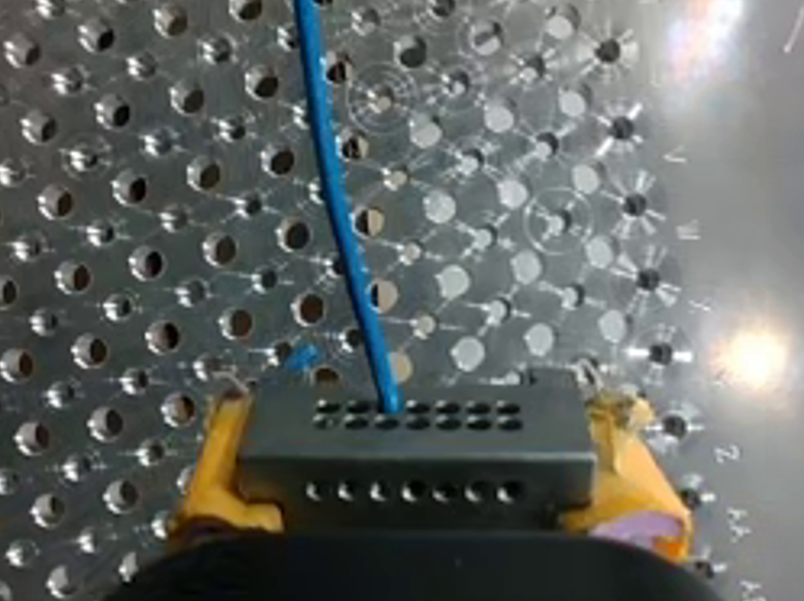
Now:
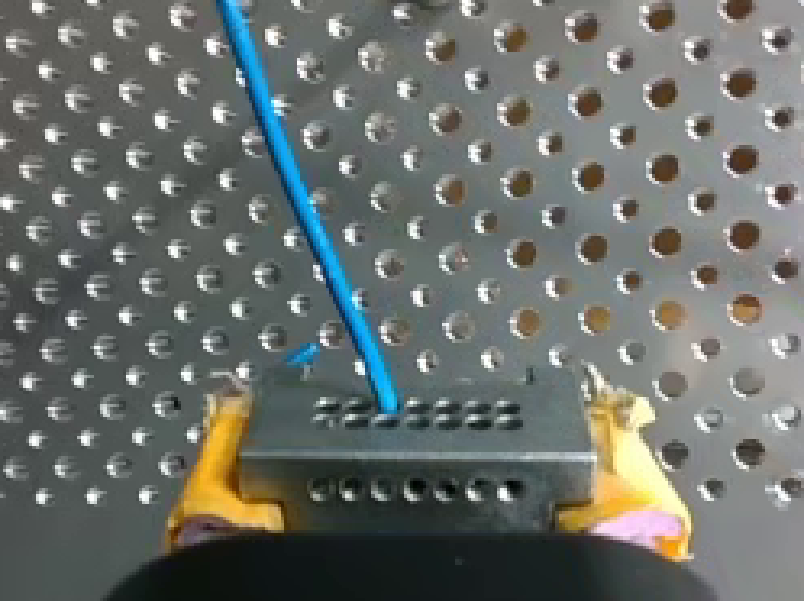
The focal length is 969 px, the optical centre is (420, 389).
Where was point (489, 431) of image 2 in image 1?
moved
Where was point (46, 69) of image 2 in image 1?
out of view
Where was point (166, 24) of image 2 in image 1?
out of view
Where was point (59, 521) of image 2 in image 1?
out of view
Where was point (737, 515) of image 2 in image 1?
out of view
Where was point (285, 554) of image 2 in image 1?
on the gripper
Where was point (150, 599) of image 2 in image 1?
on the gripper
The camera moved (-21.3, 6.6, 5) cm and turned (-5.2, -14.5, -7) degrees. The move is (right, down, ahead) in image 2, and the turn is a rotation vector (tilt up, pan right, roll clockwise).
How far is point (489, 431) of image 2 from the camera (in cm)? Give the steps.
Match in image 1: it moved, so can't triangulate
Depth by eye ≈ 12.0 cm
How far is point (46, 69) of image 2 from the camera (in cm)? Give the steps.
Match in image 1: out of view, so can't triangulate
Depth by eye ≈ 33.2 cm
